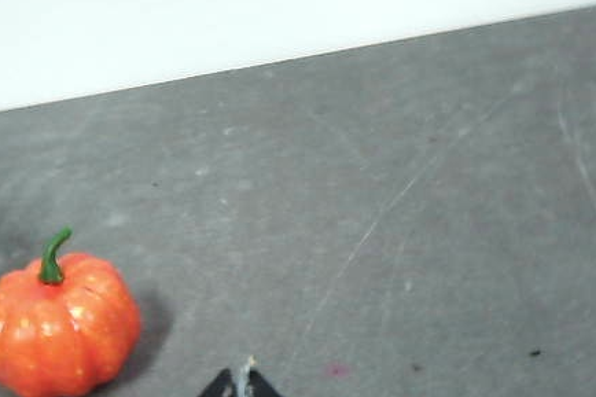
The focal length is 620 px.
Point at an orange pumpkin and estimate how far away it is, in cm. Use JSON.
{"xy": [58, 324], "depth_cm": 29.2}
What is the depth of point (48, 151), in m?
0.626
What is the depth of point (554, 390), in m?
0.262
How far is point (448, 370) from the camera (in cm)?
28.3
